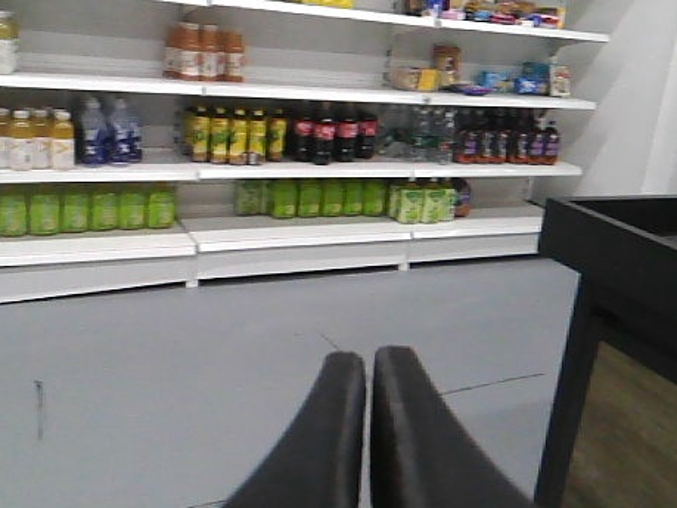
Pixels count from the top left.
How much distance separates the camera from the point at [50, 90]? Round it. The depth is 251cm.
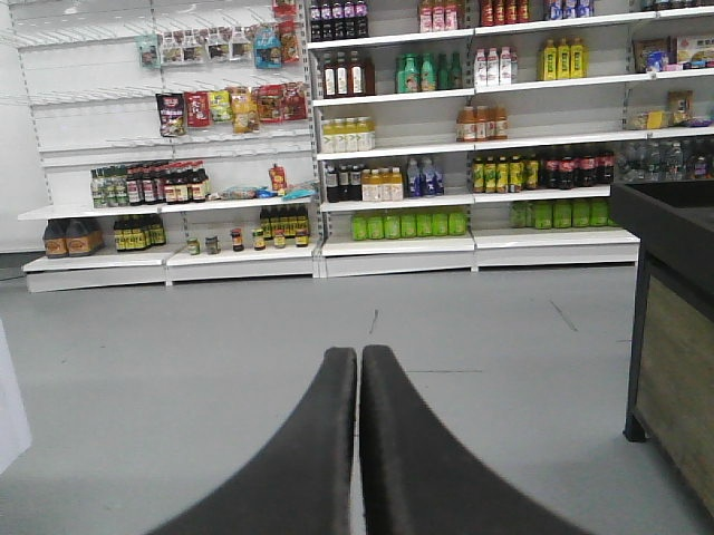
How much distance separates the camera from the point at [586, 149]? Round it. The depth is 318cm.
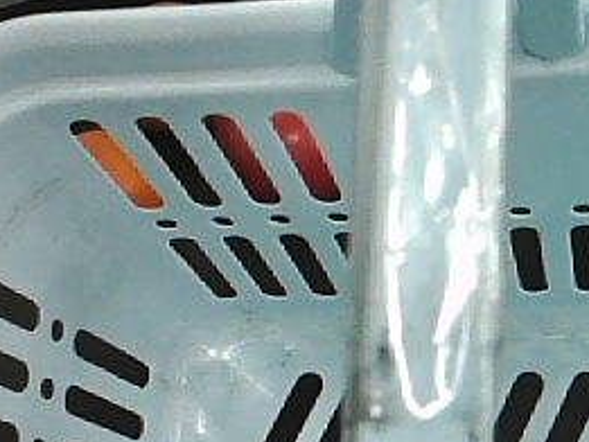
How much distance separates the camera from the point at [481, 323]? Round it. The depth is 10cm.
